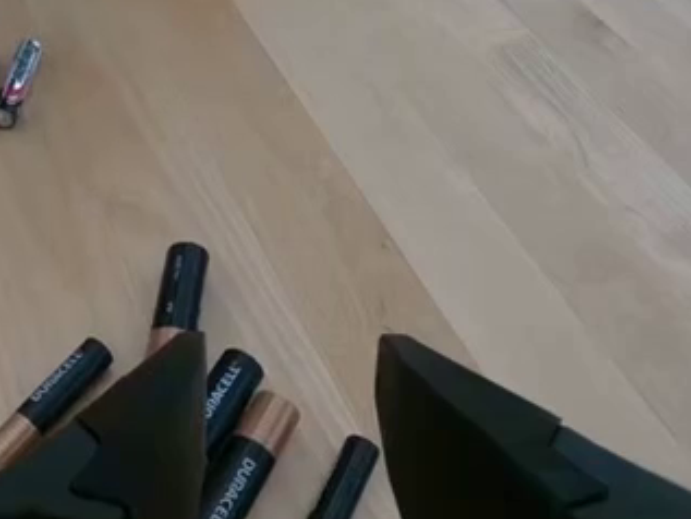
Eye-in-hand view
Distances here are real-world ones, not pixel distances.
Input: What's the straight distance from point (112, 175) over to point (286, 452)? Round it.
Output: Around 5 inches, point to point.
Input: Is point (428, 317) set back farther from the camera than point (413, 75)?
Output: No.
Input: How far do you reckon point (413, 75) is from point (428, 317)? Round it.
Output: About 5 inches, straight-line.
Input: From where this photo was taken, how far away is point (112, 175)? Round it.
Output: Point (112, 175) sits about 10 inches away.
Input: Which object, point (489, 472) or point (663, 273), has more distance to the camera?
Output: Point (663, 273), it's more distant.
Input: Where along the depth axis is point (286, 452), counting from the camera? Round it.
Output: The depth is 8 inches.
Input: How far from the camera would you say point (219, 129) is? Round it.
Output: It's roughly 11 inches from the lens.
